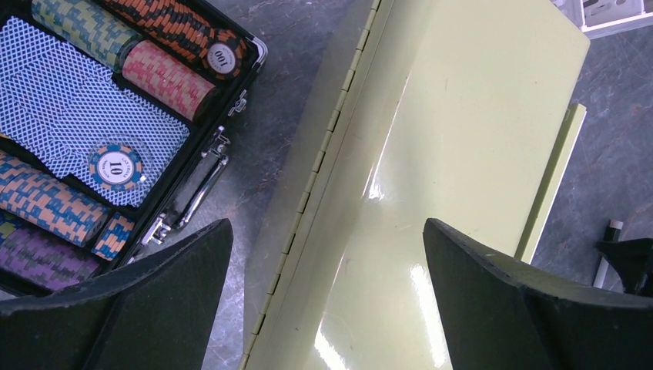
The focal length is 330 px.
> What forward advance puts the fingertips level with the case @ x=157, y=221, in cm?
around 8.5 centimetres
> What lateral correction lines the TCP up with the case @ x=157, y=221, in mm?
154 millimetres left
